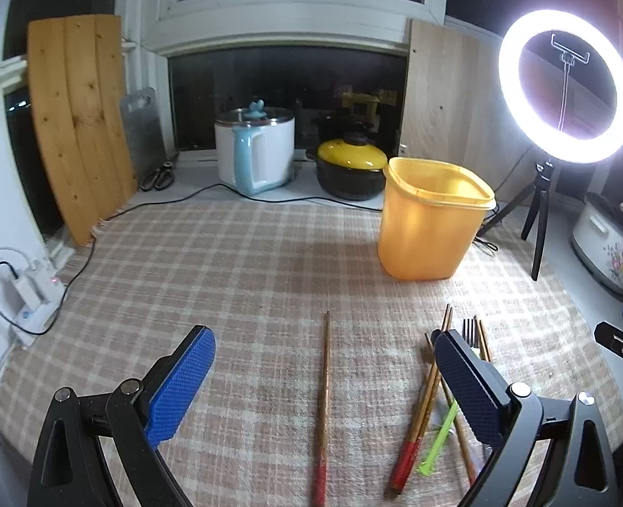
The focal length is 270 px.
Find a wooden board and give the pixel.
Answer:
[77,119]

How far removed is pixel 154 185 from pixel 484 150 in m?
0.82

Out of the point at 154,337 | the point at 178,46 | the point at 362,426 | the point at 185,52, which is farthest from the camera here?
the point at 185,52

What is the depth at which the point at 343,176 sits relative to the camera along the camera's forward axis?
497mm

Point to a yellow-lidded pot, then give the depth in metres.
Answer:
(351, 164), 0.489 metres

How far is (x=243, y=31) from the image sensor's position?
0.45 metres

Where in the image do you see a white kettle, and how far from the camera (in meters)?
(257, 150), 0.484 meters

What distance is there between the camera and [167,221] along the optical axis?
0.46m

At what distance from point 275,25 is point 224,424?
2.295ft

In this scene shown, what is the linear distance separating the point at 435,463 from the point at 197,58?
0.89 m

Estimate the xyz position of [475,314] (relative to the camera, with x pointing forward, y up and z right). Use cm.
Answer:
(32.1, -8.4, 22.3)

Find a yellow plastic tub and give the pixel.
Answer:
(432, 221)

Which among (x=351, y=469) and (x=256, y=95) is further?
(x=256, y=95)

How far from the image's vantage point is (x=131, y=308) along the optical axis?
30.3 cm

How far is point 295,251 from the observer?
1.336 ft

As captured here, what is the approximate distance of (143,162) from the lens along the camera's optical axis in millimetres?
572

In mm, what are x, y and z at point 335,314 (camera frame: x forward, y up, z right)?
(322, -72, 29)

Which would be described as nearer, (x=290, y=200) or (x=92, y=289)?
(x=92, y=289)

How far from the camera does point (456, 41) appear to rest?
16.27 inches

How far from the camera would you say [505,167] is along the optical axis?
1.863ft

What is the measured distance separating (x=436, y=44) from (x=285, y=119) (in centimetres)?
38.6
